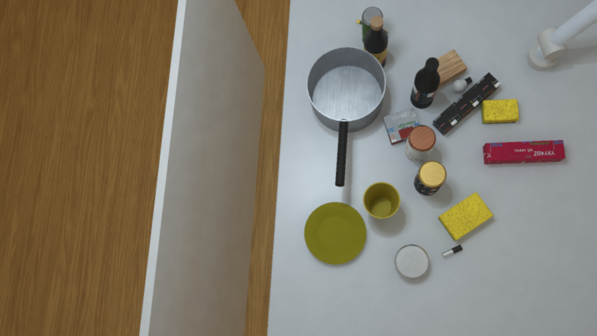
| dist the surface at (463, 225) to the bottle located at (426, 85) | 0.4 metres |
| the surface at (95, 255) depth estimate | 2.2 metres |
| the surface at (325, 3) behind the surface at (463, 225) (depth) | 0.2 metres |
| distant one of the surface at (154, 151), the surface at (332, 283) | the surface at (154, 151) |
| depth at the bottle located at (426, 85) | 1.3 metres |
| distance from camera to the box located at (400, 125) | 1.4 metres |
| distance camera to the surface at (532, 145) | 1.4 metres |
